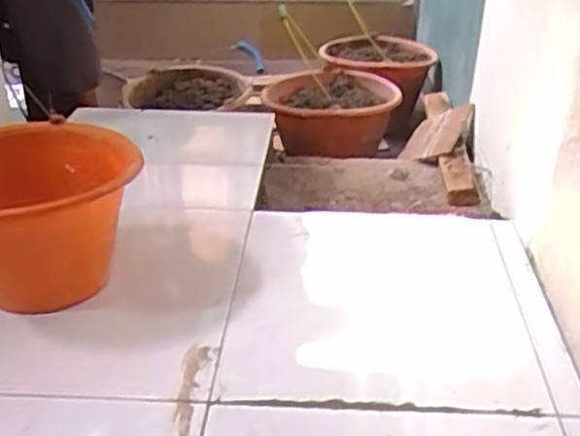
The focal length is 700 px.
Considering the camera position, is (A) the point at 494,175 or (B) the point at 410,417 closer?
(B) the point at 410,417

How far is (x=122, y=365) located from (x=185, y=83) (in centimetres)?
101.0

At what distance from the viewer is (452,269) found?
36.74 inches

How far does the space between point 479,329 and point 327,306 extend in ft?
0.60

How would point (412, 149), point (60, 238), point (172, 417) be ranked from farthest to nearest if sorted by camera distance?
point (412, 149)
point (60, 238)
point (172, 417)

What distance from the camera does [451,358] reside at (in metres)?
0.77

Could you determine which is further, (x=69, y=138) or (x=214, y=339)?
(x=69, y=138)

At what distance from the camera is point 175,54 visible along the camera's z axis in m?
2.71

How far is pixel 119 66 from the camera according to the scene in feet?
8.86

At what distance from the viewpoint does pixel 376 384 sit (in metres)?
0.74

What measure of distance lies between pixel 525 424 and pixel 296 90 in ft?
3.56

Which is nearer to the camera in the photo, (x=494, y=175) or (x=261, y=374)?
(x=261, y=374)

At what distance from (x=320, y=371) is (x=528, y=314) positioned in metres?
0.27

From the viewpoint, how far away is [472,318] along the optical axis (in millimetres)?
830

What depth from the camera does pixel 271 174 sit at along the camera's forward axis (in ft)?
4.03

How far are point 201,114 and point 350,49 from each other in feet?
1.77

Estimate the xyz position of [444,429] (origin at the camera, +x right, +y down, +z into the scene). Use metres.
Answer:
(0.154, 0.210, 0.693)

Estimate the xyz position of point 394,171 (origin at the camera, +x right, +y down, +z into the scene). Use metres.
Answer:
(0.200, -0.088, 1.329)

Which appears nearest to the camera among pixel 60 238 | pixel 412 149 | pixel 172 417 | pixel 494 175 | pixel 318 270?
pixel 172 417

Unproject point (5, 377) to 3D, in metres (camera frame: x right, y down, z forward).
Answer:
(-0.304, 0.170, 0.768)

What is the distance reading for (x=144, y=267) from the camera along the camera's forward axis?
1219mm

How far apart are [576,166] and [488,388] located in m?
0.27

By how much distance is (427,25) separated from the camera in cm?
206.7
